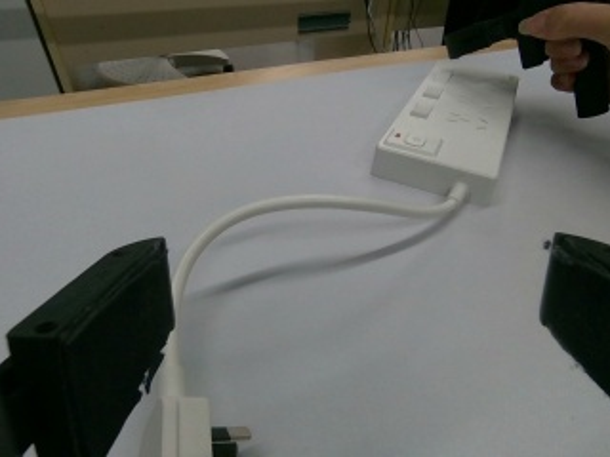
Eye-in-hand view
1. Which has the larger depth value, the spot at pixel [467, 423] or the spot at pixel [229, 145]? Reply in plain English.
The spot at pixel [229, 145], by depth.
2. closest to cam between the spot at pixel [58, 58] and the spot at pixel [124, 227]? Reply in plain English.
The spot at pixel [124, 227] is closest.
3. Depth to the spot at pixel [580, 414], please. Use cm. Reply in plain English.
It's about 17.4 centimeters away.
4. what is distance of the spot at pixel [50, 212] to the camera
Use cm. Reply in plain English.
Its depth is about 26.8 centimeters.
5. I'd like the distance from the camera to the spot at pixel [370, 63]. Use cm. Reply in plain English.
It's about 55.9 centimeters away.
